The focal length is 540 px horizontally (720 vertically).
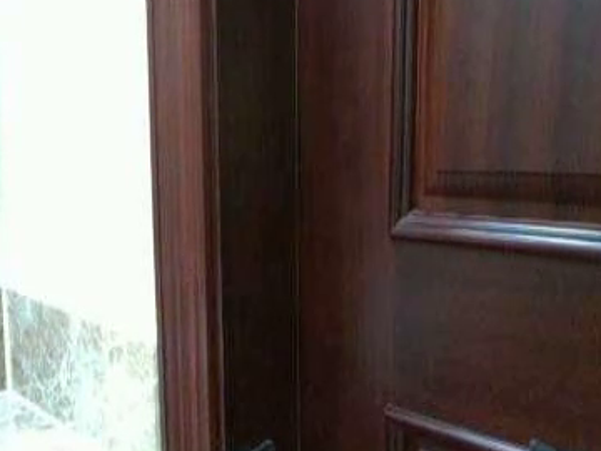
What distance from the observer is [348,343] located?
51.3cm

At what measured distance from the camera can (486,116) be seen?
41.5cm

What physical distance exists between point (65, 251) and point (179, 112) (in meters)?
0.266

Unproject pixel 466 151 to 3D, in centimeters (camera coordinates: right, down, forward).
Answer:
(13.3, -4.5, 42.8)

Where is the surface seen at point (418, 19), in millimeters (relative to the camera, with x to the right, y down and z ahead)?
(98, -129, 454)

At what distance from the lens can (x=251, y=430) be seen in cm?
51.9

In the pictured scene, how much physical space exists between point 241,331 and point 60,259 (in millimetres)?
288

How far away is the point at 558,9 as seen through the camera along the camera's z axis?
14.79 inches

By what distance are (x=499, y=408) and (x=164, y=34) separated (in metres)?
0.368

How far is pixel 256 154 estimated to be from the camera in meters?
0.512

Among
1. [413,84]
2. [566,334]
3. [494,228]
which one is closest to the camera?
[566,334]

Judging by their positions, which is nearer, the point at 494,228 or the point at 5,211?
the point at 494,228

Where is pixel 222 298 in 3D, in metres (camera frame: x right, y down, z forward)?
(-0.069, 0.049, 0.492)

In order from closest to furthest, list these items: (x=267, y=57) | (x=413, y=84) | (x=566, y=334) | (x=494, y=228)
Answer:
1. (x=566, y=334)
2. (x=494, y=228)
3. (x=413, y=84)
4. (x=267, y=57)

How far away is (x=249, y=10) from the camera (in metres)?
0.502

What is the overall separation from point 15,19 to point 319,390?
1.736 ft

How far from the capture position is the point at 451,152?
437 millimetres

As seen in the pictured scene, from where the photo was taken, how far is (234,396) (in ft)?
1.657

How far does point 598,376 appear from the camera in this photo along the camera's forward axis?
0.359m

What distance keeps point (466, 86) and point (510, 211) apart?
83 mm

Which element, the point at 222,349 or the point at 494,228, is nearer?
the point at 494,228

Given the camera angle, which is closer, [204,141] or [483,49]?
[483,49]

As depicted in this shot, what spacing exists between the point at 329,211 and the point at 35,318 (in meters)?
0.412
